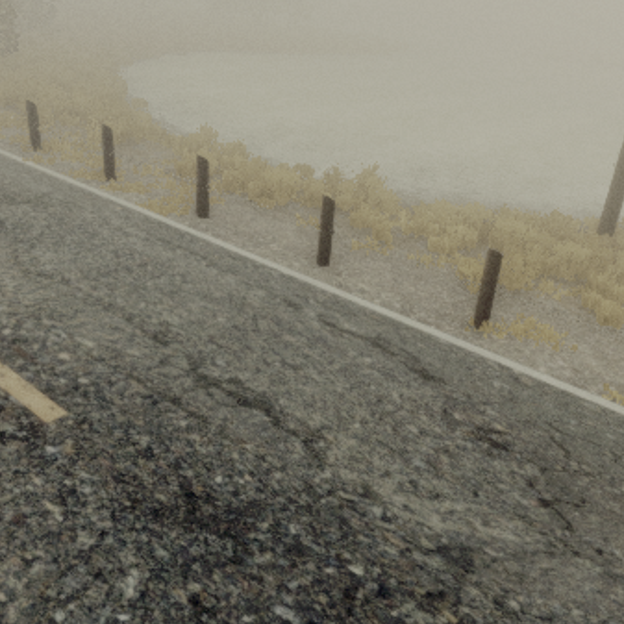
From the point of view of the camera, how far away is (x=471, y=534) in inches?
166

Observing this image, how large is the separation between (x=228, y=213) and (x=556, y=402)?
21.1 ft

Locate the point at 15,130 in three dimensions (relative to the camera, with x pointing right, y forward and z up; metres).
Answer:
(-6.88, 14.12, 4.32)

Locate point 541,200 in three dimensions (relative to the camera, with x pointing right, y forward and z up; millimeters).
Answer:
(5363, 13206, 2616)

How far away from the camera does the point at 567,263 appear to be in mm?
9551

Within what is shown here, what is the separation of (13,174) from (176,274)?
16.5 feet

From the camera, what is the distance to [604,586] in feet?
12.8

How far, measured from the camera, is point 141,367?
5.70m

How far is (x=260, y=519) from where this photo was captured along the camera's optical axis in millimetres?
4235

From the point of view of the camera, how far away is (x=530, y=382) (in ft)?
19.7

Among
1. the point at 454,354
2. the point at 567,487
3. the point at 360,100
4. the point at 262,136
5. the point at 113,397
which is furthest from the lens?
the point at 360,100

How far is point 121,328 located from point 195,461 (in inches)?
84.7

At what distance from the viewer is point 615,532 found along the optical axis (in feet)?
14.1

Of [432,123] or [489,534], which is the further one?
[432,123]

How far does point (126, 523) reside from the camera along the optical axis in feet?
13.7

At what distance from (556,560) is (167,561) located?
8.33 feet

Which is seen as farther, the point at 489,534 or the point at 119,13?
the point at 119,13

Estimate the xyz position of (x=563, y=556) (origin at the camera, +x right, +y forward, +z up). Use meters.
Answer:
(1.72, 4.08, -1.64)

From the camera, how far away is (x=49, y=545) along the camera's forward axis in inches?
158

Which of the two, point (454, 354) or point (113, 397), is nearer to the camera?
point (113, 397)

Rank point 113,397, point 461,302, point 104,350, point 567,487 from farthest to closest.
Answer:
point 461,302, point 104,350, point 113,397, point 567,487

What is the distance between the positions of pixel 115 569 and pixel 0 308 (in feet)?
12.1
